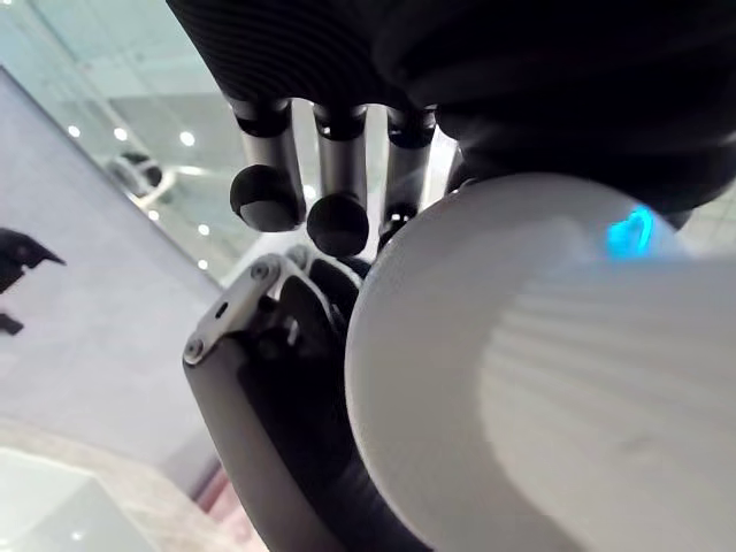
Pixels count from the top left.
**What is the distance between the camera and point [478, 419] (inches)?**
2.4 in

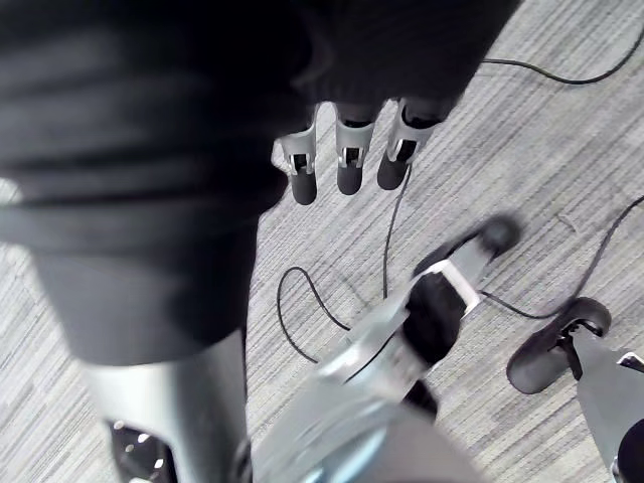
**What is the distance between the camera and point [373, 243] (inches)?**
21.3 in

